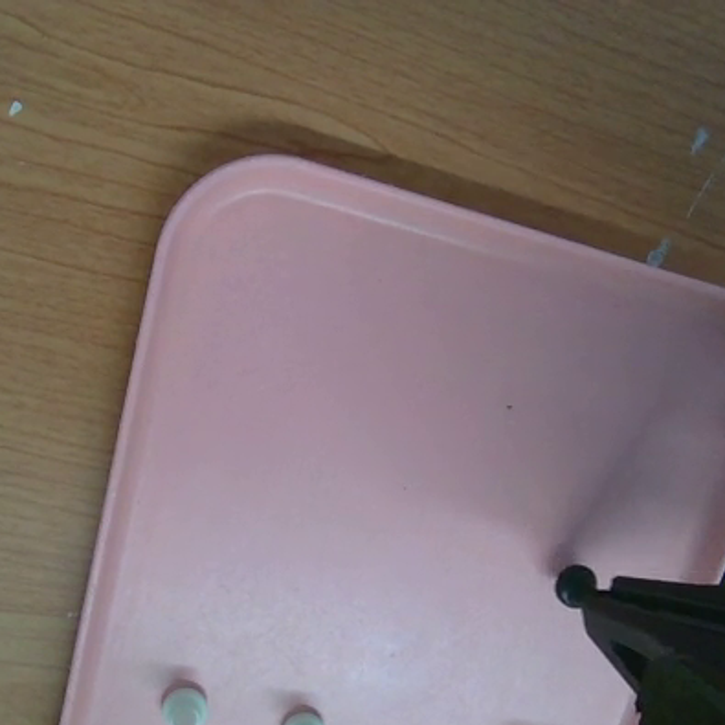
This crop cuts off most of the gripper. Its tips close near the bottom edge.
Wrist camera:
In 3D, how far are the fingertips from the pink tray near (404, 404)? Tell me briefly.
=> approx 0.154 meters
